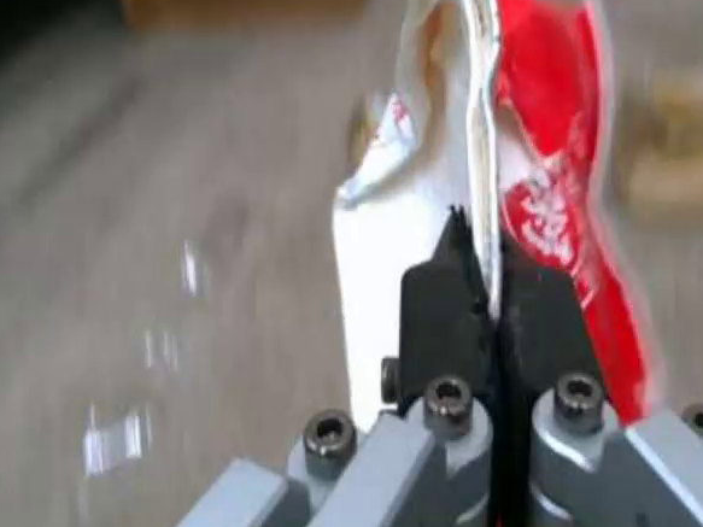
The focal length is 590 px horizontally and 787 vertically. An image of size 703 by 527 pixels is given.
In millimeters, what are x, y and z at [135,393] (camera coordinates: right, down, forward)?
(-174, 80, 503)

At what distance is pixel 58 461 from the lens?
0.475m

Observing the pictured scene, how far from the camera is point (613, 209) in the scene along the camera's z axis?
1.623ft

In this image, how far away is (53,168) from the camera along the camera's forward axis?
31.76 inches

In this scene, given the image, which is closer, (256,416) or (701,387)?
(701,387)

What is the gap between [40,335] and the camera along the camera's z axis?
22.96 inches

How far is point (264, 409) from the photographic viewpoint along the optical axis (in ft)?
1.505

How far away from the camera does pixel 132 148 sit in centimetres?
79.8

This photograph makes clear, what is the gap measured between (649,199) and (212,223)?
1.422 feet

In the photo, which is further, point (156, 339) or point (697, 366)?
point (156, 339)

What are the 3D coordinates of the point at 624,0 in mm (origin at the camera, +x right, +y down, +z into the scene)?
(391, -284, 796)

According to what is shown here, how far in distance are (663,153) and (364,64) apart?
0.446m

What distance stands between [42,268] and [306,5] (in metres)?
0.473

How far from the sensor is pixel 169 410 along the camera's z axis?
0.482 m

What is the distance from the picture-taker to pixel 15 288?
2.113ft

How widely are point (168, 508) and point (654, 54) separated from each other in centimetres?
64.8

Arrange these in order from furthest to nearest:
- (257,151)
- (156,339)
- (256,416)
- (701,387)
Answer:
1. (257,151)
2. (156,339)
3. (256,416)
4. (701,387)

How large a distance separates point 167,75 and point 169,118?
0.420 feet

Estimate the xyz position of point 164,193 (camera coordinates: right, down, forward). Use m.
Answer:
(-0.212, -0.061, 0.707)

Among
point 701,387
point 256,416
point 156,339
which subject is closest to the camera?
point 701,387

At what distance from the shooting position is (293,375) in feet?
1.561

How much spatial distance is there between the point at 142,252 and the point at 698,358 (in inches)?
20.64
